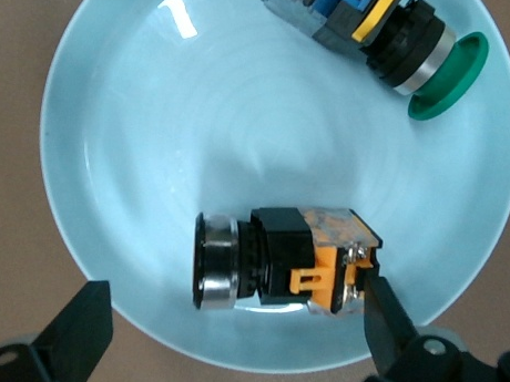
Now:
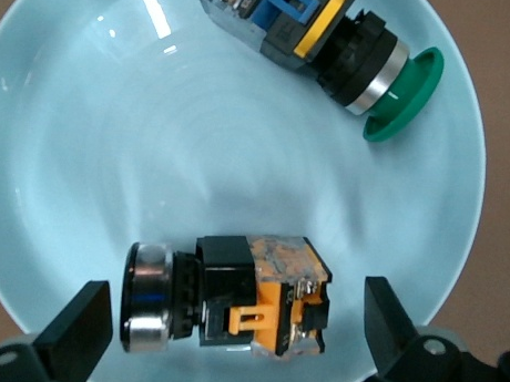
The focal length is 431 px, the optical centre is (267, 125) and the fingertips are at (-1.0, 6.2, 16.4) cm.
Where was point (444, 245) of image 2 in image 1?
[478, 221]
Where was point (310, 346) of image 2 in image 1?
[360, 306]
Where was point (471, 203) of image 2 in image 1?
[507, 182]
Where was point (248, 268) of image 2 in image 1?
[306, 235]
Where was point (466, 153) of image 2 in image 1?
[504, 133]
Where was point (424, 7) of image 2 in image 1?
out of view
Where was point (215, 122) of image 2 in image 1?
[268, 102]
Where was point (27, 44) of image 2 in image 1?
[97, 32]
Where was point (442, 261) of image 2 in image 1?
[477, 236]
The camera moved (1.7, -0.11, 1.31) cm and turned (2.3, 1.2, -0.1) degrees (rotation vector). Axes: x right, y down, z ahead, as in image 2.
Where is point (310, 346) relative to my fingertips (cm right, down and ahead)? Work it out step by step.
In image 1: (360, 306)
Lens distortion: small
Corrected for the turn = (360, 306) rotated by (-2.3, -1.2, 0.1) degrees = (352, 326)
Shift in x = 352 - 310 = 42 px
Pixels from centre = 352 - 267 = 85 px
Depth = (focal length × move right - pixels from centre × move ahead) / shift = (431 × 1.7 - 85 × 1.31) / 42 = (732.7 - 111.35) / 42 = 621.35 / 42 = 14.8 cm
Right of the camera = (x - centre x) × depth / focal length = (310 - 267) × 14.8 / 431 = 1.5 cm
Down from the camera = (y - centre y) × depth / focal length = (346 - 125) × 14.8 / 431 = 7.6 cm
Offset = (right, down, depth) - fingertips = (1.5, 7.6, 14.8) - (-1.0, 6.2, 16.4) = (2.5, 1.4, -1.6) cm
Is that point where the fingertips would close? maybe
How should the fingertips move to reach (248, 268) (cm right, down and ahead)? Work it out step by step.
In image 1: (306, 235)
Lens distortion: small
Corrected for the turn = (306, 235) rotated by (-2.3, -1.2, 0.1) degrees = (297, 253)
Shift in x = 297 - 248 = 49 px
Pixels from centre = 297 - 267 = 30 px
Depth = (focal length × move right - pixels from centre × move ahead) / shift = (431 × 1.7 - 30 × 1.31) / 49 = (732.7 - 39.3) / 49 = 693.4 / 49 = 14.2 cm
Right of the camera = (x - centre x) × depth / focal length = (248 - 267) × 14.2 / 431 = -0.6 cm
Down from the camera = (y - centre y) × depth / focal length = (268 - 125) × 14.2 / 431 = 4.7 cm
Offset = (right, down, depth) - fingertips = (-0.6, 4.7, 14.2) - (-1.0, 6.2, 16.4) = (0.4, -1.5, -2.2) cm
Is that point where the fingertips would close? maybe
